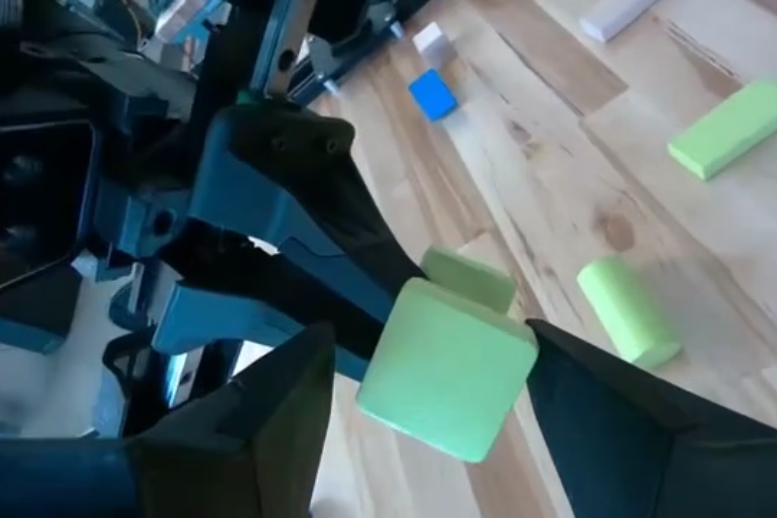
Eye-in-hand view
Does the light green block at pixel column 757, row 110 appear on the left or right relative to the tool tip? Hmm, right.
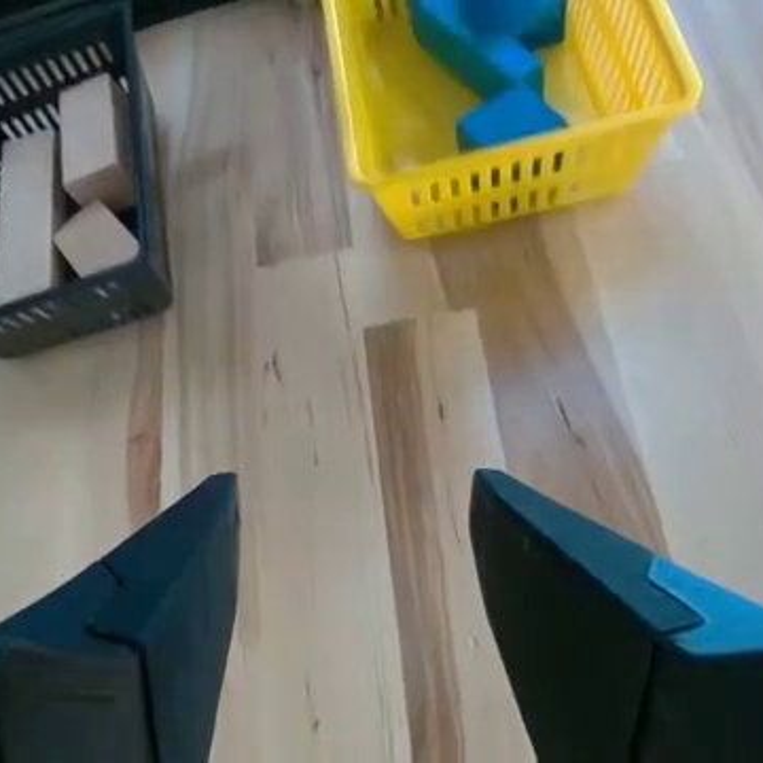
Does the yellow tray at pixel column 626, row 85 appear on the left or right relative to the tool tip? Hmm, right.
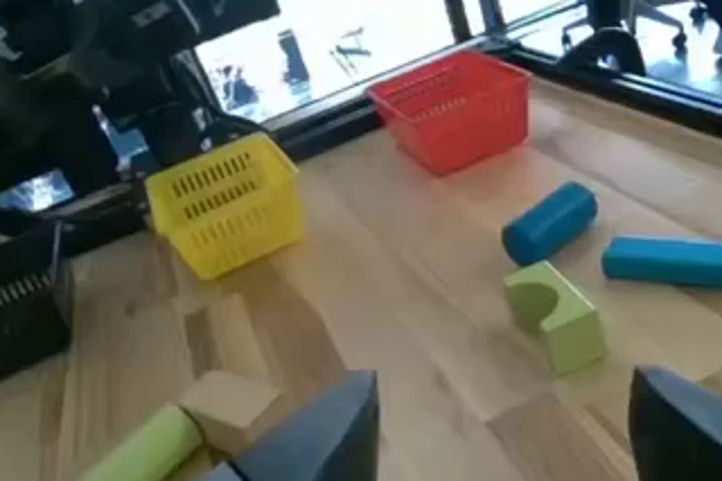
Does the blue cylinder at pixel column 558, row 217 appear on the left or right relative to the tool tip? Hmm, right.
